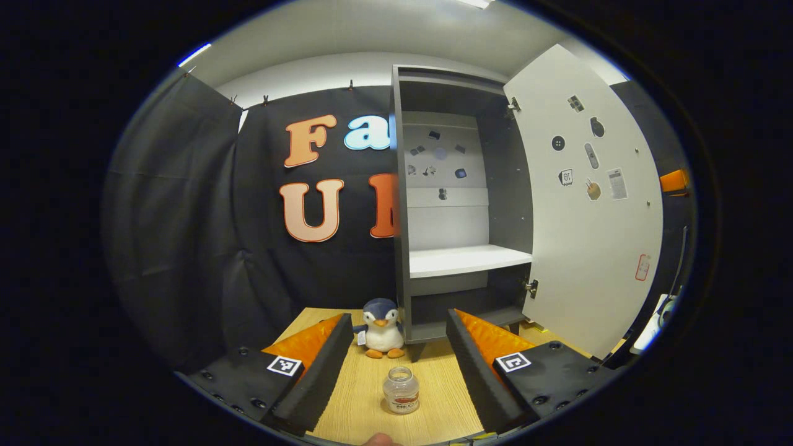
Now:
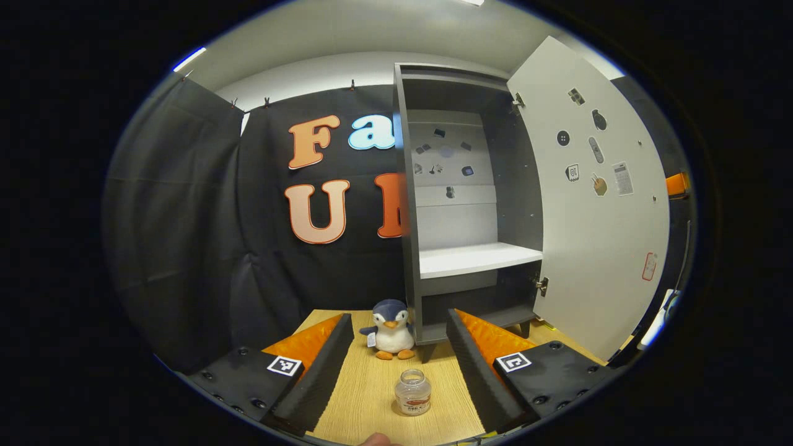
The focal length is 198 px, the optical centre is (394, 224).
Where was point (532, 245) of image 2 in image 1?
[522, 248]
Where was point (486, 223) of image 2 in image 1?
[477, 225]
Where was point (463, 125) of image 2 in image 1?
[458, 128]
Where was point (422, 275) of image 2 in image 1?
[412, 275]
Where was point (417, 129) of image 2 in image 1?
[412, 130]
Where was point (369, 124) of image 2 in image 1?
[365, 124]
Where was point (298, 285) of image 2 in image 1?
[291, 283]
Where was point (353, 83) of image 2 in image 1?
[351, 83]
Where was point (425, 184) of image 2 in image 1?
[418, 185]
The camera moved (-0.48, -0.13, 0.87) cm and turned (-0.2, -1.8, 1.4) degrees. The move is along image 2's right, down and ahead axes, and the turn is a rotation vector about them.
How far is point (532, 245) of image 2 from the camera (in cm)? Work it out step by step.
Match in image 1: (522, 248)
Lens distortion: too large to triangulate
Estimated depth ~ 46.8 cm
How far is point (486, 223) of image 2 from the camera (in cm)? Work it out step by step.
Match in image 1: (477, 225)
Lens distortion: small
With the camera's turn undone = (477, 225) rotated by (0.2, 1.8, -1.4) degrees = (484, 222)
Shift in x = 484 - 486 = -2 px, too small to triangulate
Estimated depth ~ 67.4 cm
